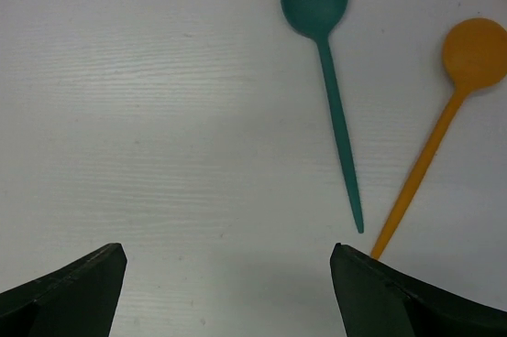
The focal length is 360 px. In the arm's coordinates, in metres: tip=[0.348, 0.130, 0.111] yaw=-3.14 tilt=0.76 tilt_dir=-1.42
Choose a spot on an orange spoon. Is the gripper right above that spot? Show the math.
Orange spoon: pixel (448, 121)
Going straight down, the gripper lands at: (248, 215)
Gap right in the picture ≈ 0.127 m
Gap up in the picture ≈ 0.062 m
Picture right, in the arm's axes = (cos(yaw), sin(yaw)) = (cos(-3.14), sin(-3.14)) = (-1.000, -0.002)
Picture up, in the arm's axes = (-sin(yaw), cos(yaw)) = (0.002, -1.000)
Move = gap right × picture right + gap up × picture up = 0.127 × (-1.000, -0.002) + 0.062 × (0.002, -1.000) = (-0.127, -0.062) m
New position = tip + move = (0.348, 0.130) + (-0.127, -0.062) = (0.221, 0.068) m
Distance to move = √((-0.127)² + (-0.062)²) = 0.141 m
Lined up (within 0.02 m)? 0.141 ≥ 0.02, so no
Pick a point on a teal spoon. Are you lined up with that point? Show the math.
Teal spoon: pixel (331, 84)
Going straight down, the gripper lands at: (248, 215)
Gap right in the picture ≈ 0.054 m
Gap up in the picture ≈ 0.086 m
Picture right, in the arm's axes = (cos(yaw), sin(yaw)) = (cos(-3.14), sin(-3.14)) = (-1.000, -0.002)
Picture up, in the arm's axes = (-sin(yaw), cos(yaw)) = (0.002, -1.000)
Move = gap right × picture right + gap up × picture up = 0.054 × (-1.000, -0.002) + 0.086 × (0.002, -1.000) = (-0.054, -0.086) m
New position = tip + move = (0.348, 0.130) + (-0.054, -0.086) = (0.294, 0.044) m
Distance to move = √((-0.054)² + (-0.086)²) = 0.102 m
Lined up (within 0.02 m)? 0.102 ≥ 0.02, so no
